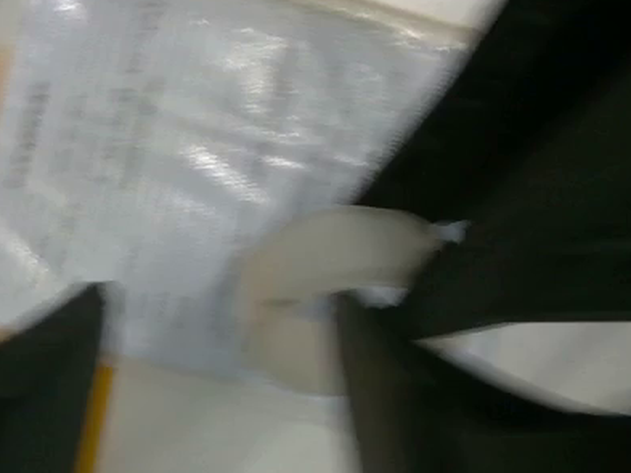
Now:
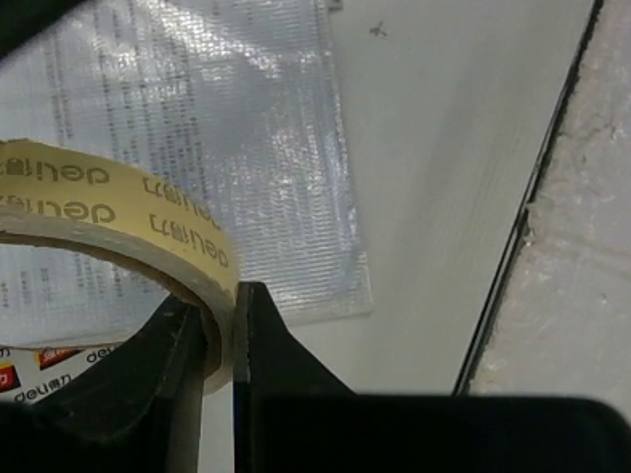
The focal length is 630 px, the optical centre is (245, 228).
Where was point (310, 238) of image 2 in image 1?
hidden
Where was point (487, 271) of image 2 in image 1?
hidden
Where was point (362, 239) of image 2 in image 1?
hidden
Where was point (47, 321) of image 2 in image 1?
[167, 345]
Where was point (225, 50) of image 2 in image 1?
hidden
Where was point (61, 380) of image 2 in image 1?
on the gripper
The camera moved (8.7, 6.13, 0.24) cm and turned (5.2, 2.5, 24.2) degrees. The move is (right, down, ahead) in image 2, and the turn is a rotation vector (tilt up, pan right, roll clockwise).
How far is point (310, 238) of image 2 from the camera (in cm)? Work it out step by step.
In image 1: hidden, so can't triangulate
Estimated depth ≈ 35.5 cm
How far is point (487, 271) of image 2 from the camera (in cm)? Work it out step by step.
In image 1: hidden, so can't triangulate
Estimated depth ≈ 36.1 cm
